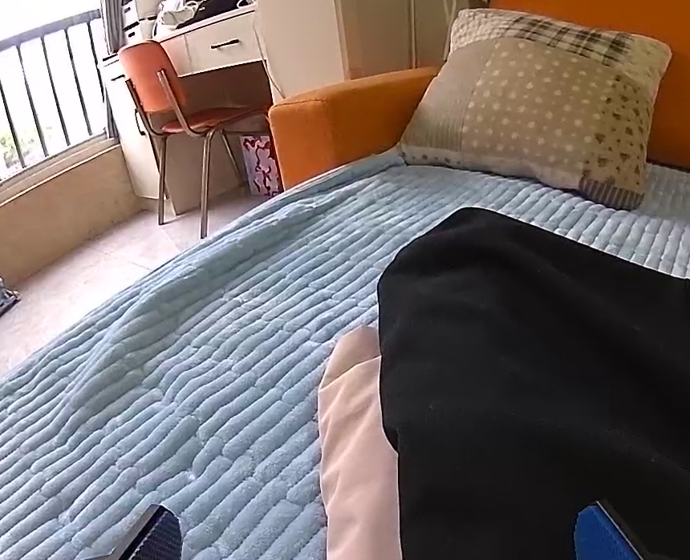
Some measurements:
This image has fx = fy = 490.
the surface at (638, 26) or the orange chair seen at (176, 99) in front: the surface at (638, 26)
farther from camera (the surface at (406, 18) vs the surface at (38, 274)): the surface at (38, 274)
measured depth of the surface at (214, 25): 1347 millimeters
the surface at (138, 469) distance from lens: 318 millimeters
